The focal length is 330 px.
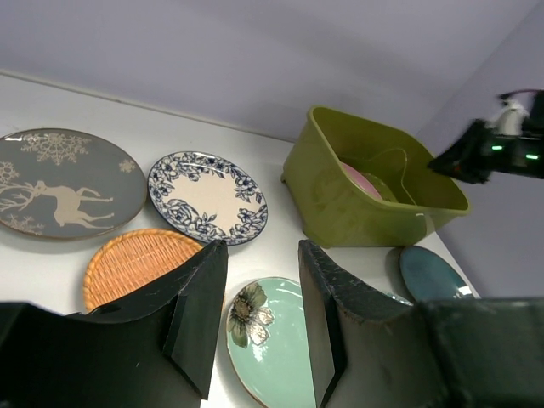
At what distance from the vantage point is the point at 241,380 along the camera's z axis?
1.324 feet

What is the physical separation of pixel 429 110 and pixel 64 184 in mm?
932

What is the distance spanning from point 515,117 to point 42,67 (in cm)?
81.1

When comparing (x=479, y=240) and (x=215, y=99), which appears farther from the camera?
(x=479, y=240)

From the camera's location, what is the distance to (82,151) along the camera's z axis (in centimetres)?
51.7

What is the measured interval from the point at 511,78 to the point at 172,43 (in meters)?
0.80

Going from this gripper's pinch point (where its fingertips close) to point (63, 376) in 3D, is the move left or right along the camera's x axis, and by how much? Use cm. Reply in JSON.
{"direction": "left", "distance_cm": 2.1}

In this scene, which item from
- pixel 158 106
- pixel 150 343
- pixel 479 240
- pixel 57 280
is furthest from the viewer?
pixel 479 240

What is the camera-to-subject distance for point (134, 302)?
3.09 inches

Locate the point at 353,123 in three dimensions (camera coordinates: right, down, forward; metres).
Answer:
(0.178, -0.192, 0.749)

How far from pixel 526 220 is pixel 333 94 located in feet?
1.77

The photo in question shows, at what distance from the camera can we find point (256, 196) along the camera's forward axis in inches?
25.04

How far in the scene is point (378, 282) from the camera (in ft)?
2.18

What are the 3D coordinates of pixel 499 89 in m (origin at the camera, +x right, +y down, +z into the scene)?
(0.570, -0.302, 0.834)

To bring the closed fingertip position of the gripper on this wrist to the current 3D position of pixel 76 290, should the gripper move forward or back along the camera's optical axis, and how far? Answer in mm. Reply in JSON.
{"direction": "forward", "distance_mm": 245}

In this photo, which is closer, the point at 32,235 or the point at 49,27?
the point at 32,235

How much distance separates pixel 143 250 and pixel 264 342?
21.1 cm

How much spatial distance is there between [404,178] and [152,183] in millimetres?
631

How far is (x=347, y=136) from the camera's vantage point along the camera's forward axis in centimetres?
77.5

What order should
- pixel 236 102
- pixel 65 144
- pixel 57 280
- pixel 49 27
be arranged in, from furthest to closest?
pixel 236 102 → pixel 49 27 → pixel 65 144 → pixel 57 280

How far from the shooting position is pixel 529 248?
0.75 m

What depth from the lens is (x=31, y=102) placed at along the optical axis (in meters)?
0.55

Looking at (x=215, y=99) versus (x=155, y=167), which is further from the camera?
(x=215, y=99)

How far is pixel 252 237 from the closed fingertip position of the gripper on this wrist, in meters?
0.41

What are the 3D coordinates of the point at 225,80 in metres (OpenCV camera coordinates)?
(-0.105, -0.278, 0.717)

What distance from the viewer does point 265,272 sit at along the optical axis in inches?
21.64

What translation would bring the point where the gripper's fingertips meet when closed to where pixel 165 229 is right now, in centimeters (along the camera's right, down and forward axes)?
(-16.1, 1.6, 35.8)
